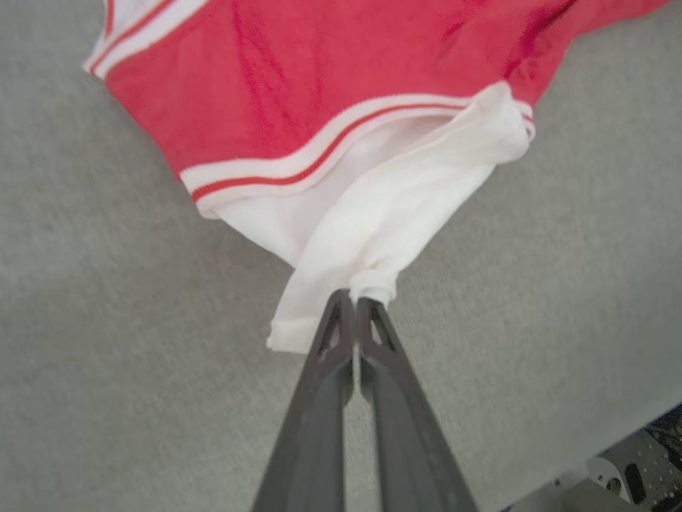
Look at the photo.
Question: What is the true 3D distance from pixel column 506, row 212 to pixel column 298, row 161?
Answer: 11.4cm

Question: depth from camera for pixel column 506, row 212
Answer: 18.5cm

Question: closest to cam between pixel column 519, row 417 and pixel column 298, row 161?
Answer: pixel column 298, row 161

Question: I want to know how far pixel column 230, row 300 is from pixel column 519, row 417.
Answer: 17.1cm

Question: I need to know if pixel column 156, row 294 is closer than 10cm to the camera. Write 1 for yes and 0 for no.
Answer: 0

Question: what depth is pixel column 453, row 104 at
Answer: 15.7cm

